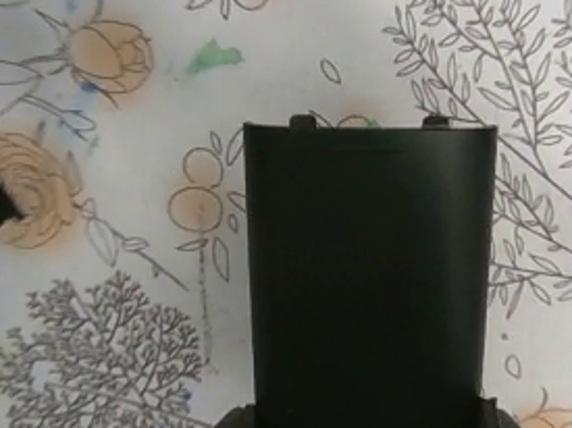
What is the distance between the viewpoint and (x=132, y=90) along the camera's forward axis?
0.641ft

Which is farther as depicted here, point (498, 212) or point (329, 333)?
point (498, 212)

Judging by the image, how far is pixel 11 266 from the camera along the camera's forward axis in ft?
0.68

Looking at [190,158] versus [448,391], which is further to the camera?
[190,158]

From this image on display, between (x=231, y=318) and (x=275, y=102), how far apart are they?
53mm

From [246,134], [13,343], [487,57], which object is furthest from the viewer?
[13,343]

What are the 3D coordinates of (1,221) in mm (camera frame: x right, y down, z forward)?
(-41, 1, 126)

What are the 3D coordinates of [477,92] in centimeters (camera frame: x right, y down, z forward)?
(4.3, -2.7, 18.6)

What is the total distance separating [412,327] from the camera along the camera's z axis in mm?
135

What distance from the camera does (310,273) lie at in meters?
0.14

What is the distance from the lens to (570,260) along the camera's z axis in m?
0.19

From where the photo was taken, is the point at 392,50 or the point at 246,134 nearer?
the point at 246,134

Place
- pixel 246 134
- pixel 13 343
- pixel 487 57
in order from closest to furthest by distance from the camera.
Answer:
pixel 246 134, pixel 487 57, pixel 13 343

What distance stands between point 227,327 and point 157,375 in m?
0.02

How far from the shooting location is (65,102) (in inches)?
7.78

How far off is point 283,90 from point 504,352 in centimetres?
8.2

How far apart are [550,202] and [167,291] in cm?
9.4

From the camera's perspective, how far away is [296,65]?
7.48 inches

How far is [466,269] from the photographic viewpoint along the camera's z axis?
135mm

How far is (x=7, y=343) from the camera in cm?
21.0

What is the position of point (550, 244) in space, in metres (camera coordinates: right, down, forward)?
(0.063, 0.007, 0.190)

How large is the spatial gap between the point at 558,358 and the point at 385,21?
0.296 feet
